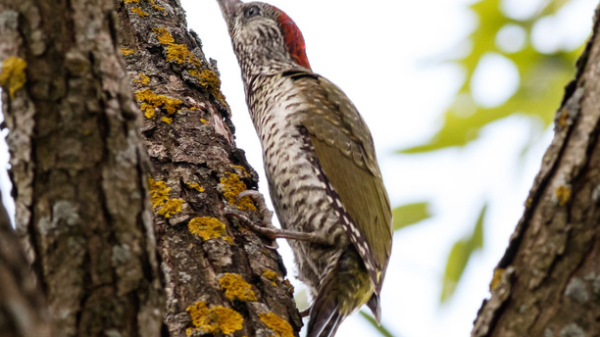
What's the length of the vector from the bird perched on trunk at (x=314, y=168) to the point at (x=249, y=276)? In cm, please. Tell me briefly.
27.5 cm or so.
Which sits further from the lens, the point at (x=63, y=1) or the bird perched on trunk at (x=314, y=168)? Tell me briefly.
Farther: the bird perched on trunk at (x=314, y=168)
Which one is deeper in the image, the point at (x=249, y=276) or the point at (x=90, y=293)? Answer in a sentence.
The point at (x=249, y=276) is the farther one.
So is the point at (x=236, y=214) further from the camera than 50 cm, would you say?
Yes
